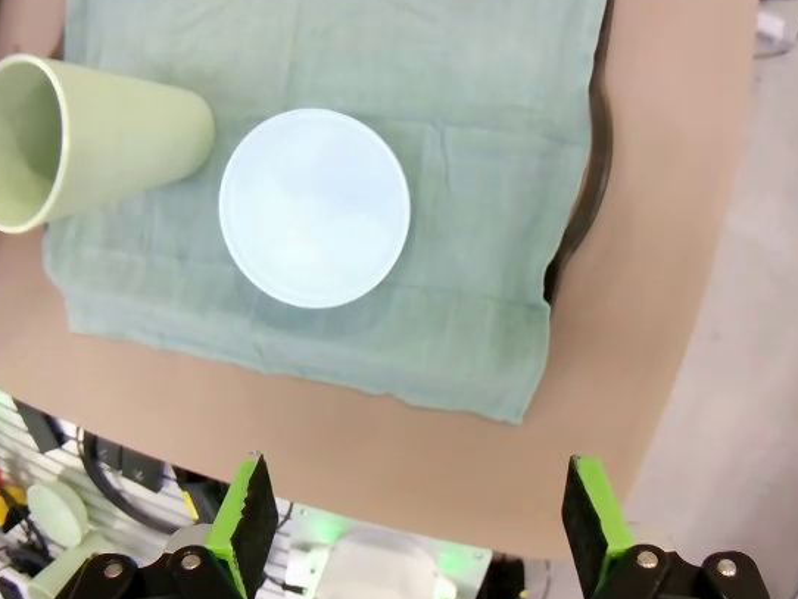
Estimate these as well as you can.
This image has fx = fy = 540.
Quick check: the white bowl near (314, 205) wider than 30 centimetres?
No.
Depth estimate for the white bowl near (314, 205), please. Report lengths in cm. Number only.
33.8
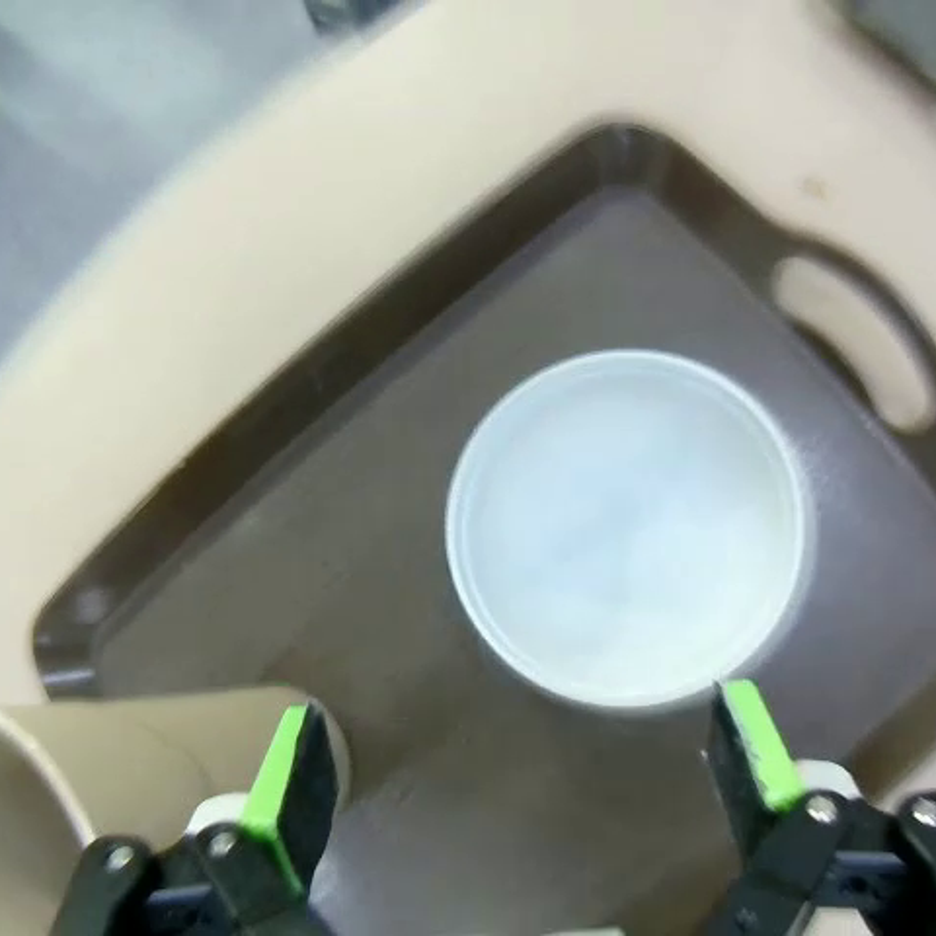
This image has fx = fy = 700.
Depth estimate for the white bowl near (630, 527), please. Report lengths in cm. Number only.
25.8
